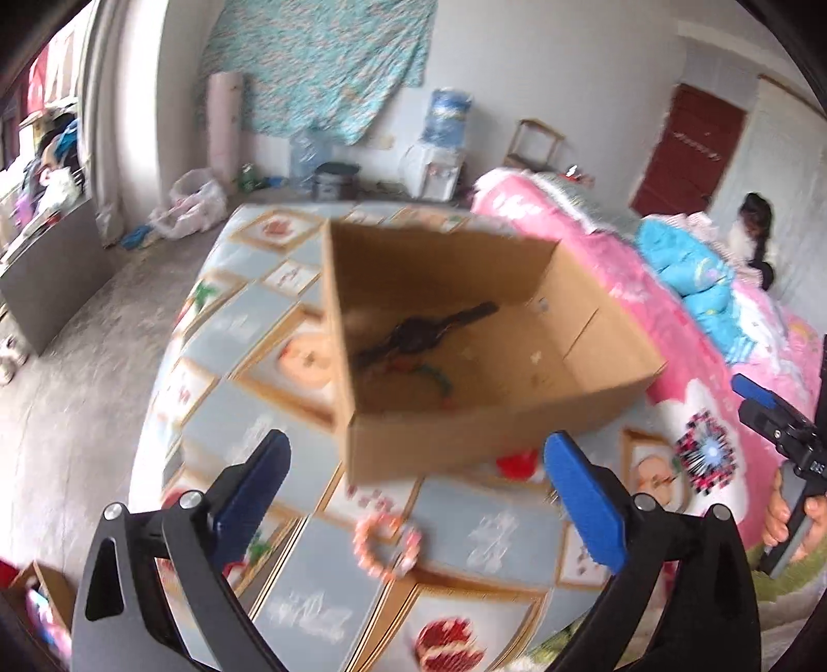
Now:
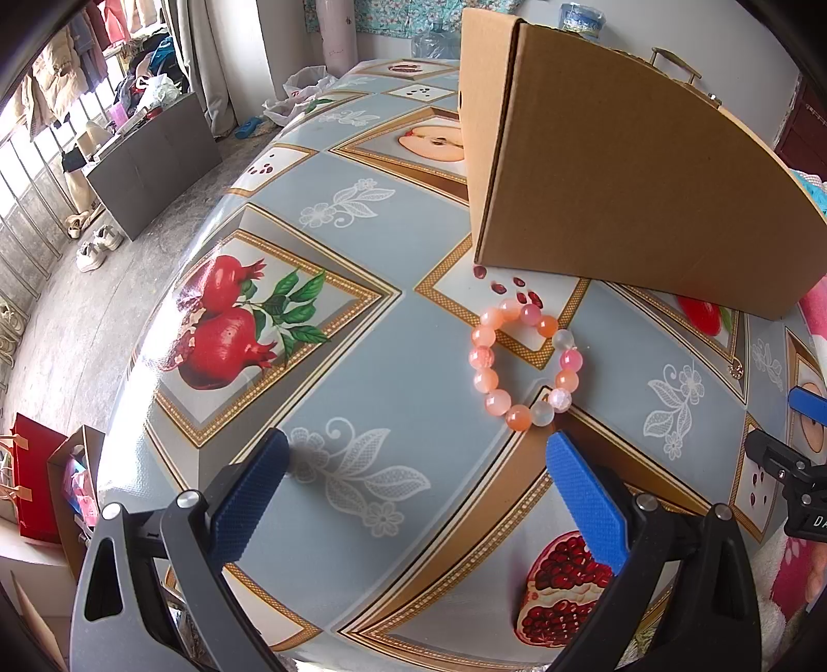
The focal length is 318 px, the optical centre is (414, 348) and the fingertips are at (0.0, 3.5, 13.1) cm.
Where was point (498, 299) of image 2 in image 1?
[364, 512]
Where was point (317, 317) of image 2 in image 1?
[263, 537]
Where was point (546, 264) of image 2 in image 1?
[393, 475]
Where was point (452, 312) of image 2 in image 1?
[340, 524]
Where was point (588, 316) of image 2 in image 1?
[424, 503]
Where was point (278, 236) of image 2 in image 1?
[215, 473]
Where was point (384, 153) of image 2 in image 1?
[269, 382]
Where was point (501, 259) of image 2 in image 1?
[363, 485]
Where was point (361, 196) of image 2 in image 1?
[263, 434]
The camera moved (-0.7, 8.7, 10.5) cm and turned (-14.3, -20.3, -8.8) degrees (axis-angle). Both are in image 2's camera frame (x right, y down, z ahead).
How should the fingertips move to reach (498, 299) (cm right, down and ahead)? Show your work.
Match in image 1: (364, 512)
Lens distortion: too large to triangulate
Depth ≈ 14.2 cm
Right of the camera ≈ 3.9 cm
Down from the camera ≈ -2.3 cm
From the fingertips = (right, down, depth) - fingertips = (3.9, -2.3, 14.2) - (0.0, 3.5, 13.1) = (3.9, -5.8, 1.1) cm
Is that point where the fingertips would close? no
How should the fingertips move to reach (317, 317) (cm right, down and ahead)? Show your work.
Match in image 1: (263, 537)
Lens distortion: too large to triangulate
Depth ≈ 13.8 cm
Right of the camera ≈ -4.4 cm
Down from the camera ≈ -1.4 cm
From the fingertips = (right, down, depth) - fingertips = (-4.4, -1.4, 13.8) - (0.0, 3.5, 13.1) = (-4.4, -4.9, 0.7) cm
Is that point where the fingertips would close? no
